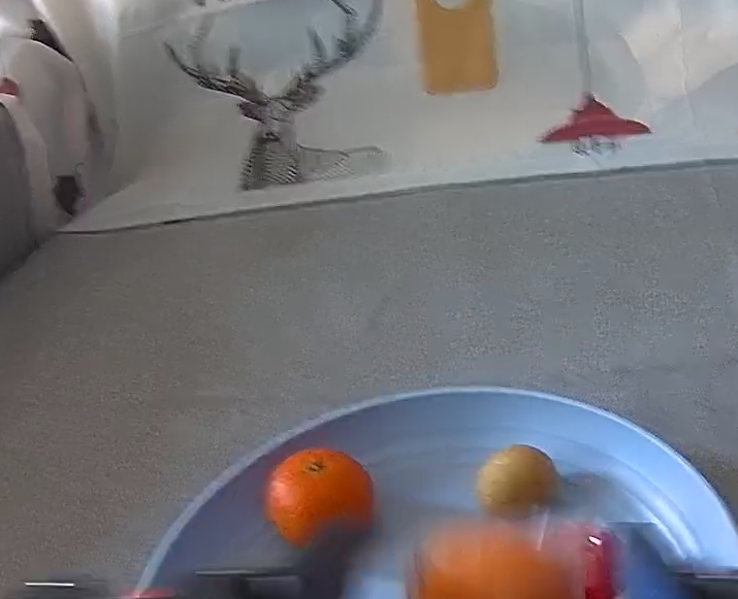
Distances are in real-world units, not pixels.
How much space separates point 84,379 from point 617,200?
0.337m

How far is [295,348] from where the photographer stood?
0.407 m

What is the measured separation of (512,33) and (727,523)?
46.1cm

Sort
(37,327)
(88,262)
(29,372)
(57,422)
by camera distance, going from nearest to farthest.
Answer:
1. (57,422)
2. (29,372)
3. (37,327)
4. (88,262)

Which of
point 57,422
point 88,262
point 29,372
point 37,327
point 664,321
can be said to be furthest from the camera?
point 88,262

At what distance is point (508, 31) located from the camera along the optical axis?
0.580 meters

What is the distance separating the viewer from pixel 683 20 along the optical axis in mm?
537

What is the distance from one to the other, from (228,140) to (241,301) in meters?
0.237

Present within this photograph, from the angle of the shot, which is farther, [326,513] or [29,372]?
[29,372]

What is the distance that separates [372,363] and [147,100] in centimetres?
41.5

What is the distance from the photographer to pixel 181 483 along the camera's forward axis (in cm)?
33.8

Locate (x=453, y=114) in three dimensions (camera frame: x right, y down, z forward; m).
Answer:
(0.064, -0.145, 0.596)

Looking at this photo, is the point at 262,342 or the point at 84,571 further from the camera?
the point at 262,342

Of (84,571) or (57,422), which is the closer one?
(84,571)

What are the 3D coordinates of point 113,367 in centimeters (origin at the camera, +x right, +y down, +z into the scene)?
(-15.0, 3.7, 43.3)

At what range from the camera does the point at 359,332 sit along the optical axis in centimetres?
40.6

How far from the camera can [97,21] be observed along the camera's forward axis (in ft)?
2.141

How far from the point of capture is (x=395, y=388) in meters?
0.359

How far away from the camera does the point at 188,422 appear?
1.232ft

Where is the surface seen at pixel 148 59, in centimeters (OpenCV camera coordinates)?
(-20.3, -21.6, 65.9)

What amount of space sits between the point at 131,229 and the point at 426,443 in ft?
1.274

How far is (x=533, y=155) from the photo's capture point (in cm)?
53.8

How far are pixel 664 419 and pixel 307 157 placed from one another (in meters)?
0.395
